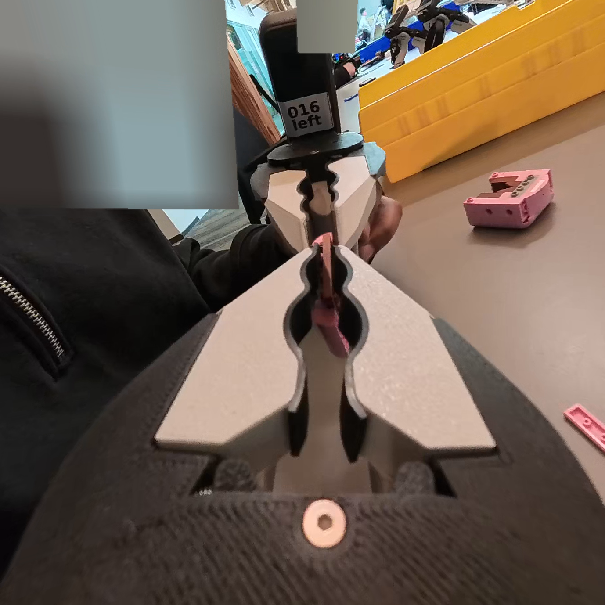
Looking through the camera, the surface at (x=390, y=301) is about 0.098 m away.
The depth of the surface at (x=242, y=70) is 1.650 m.
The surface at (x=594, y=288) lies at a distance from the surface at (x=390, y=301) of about 0.166 m.
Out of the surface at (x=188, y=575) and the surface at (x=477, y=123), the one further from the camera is the surface at (x=477, y=123).
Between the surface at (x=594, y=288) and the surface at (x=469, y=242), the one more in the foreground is the surface at (x=594, y=288).
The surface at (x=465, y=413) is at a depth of 0.069 m.
